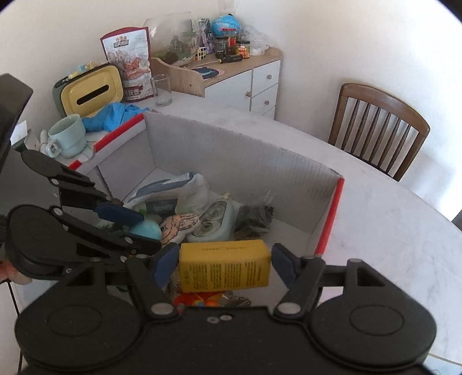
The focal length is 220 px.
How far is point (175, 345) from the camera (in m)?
0.042
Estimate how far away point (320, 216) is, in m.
0.235
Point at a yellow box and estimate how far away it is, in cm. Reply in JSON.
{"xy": [231, 264], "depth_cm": 13.0}
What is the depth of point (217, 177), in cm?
29.2
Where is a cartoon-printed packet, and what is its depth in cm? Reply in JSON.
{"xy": [126, 46], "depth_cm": 43.2}
